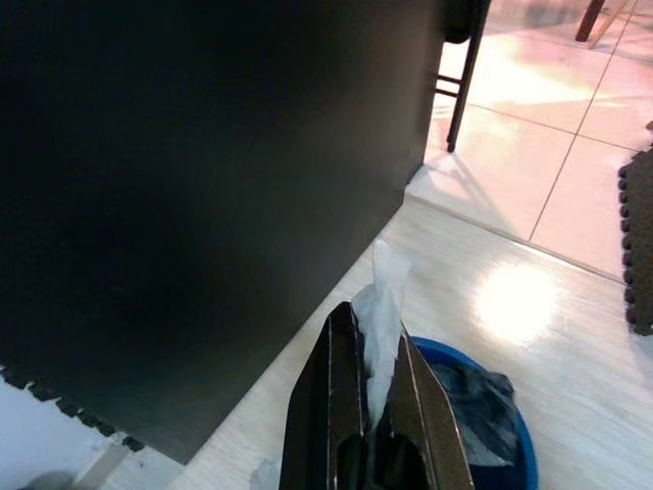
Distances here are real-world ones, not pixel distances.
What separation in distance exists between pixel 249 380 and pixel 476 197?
74.5 cm

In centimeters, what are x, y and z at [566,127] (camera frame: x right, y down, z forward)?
(73.0, -36.5, 129.7)

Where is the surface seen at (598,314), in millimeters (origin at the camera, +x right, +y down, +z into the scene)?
(581, 151, 911)

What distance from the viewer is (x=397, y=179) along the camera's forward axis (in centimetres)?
98.4

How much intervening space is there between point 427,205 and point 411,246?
146mm

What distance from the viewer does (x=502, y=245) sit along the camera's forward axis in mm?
1027

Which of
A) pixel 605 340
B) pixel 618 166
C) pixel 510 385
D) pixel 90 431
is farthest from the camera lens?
pixel 618 166

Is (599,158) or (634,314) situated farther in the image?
(599,158)

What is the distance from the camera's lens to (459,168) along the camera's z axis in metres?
1.195

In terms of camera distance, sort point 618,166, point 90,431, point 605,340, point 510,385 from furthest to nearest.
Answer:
1. point 618,166
2. point 605,340
3. point 90,431
4. point 510,385

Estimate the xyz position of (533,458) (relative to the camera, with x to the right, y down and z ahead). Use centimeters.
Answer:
(24.5, 25.8, 50.8)

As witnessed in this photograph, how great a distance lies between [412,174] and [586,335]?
56.1 cm

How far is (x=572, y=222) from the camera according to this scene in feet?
3.500

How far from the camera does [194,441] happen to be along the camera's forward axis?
0.705 meters

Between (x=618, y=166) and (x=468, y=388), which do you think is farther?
(x=618, y=166)

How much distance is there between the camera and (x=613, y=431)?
0.774 meters

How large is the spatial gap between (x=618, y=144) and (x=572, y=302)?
2.011 feet

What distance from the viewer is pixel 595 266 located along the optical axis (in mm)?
983

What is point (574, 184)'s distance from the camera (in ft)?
3.767

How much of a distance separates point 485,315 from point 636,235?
42.4cm

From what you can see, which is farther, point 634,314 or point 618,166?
point 618,166

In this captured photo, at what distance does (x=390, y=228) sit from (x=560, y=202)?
1.519ft

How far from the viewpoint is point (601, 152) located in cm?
122.1
